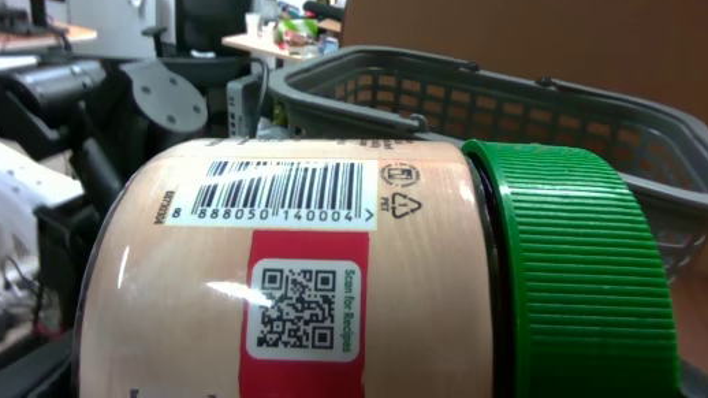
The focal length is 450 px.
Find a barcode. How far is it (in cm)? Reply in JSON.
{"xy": [282, 193], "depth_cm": 7.1}
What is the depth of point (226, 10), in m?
2.26
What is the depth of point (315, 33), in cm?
207.2
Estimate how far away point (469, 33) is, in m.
0.78
